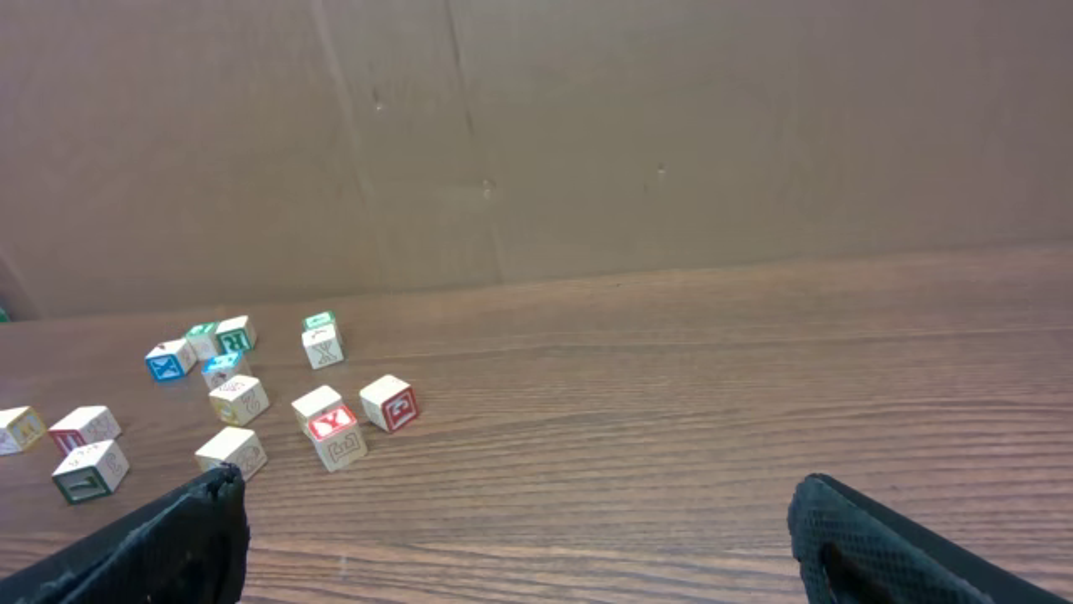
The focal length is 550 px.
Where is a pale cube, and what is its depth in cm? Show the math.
Location: (240, 400)
Endpoints: (219, 414), (262, 386)
Span in the image = √((262 - 219)² + (414 - 386)²) = 51 px
True span ≈ 4.2 cm
Depth = focal length × true span / span in the image = 550 × 4.2 / 51 = 45.3 cm
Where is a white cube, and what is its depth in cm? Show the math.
Location: (232, 447)
Endpoints: (215, 438), (252, 475)
Span in the image = √((252 - 215)² + (475 - 438)²) = 52 px
True span ≈ 3.8 cm
Depth = focal length × true span / span in the image = 550 × 3.8 / 52 = 40.2 cm
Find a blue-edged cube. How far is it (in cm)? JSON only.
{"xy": [170, 359], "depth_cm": 55.2}
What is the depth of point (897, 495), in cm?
29.6
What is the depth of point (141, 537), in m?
0.07
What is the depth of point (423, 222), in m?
0.64
